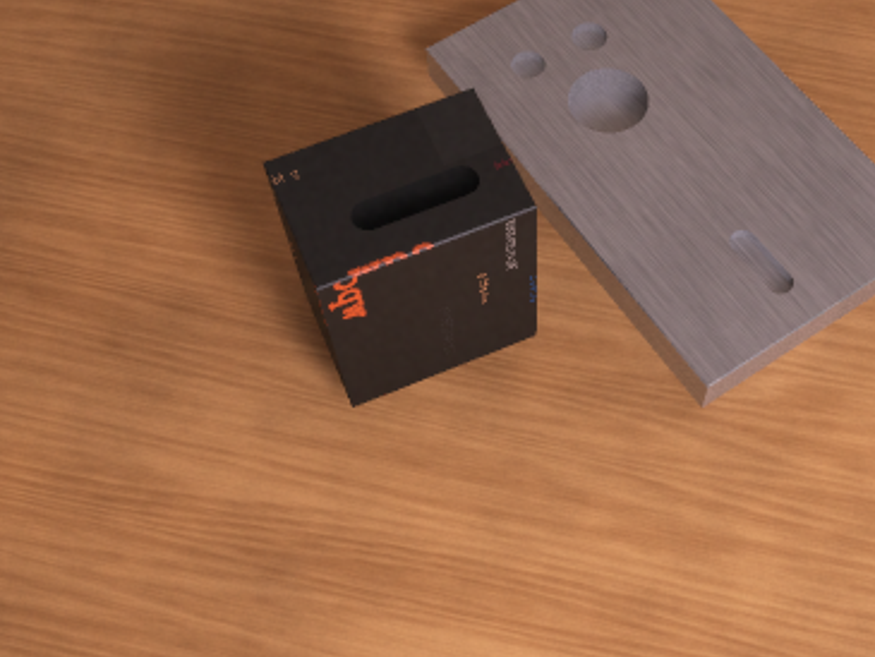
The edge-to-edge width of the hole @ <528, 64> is 12 millimeters.
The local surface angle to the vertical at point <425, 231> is 89°.
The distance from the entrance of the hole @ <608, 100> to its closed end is 9 millimeters.
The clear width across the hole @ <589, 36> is 12 millimeters.
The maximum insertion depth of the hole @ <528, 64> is 4 millimeters.
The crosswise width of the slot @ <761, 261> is 9 millimeters.
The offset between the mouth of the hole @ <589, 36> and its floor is 4 millimeters.
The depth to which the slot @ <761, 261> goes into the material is 4 millimeters.
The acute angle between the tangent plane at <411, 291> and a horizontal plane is 90°.
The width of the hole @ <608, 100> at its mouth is 27 millimeters.
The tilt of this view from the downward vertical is 28°.
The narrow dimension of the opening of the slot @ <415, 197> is 10 millimeters.
